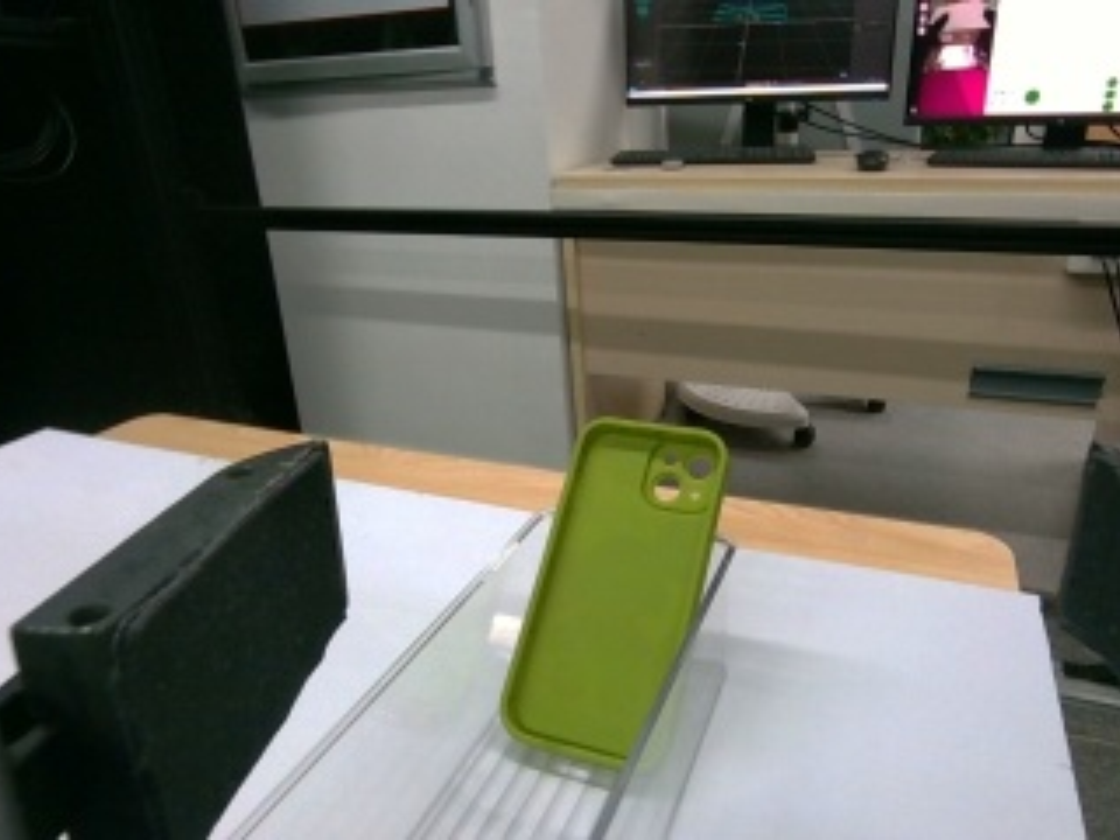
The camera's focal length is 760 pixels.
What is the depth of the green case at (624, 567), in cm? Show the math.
True span ≈ 15.2 cm
Edges: (569, 753), (666, 427)
Span in the image = √((666 − 569)² + (753 − 427)²) = 340 px
Distance = focal length × true span / span in the image = 760 × 15.2 / 340 = 34.0 cm
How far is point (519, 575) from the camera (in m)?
0.360
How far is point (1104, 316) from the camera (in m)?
1.263
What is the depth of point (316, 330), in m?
1.843
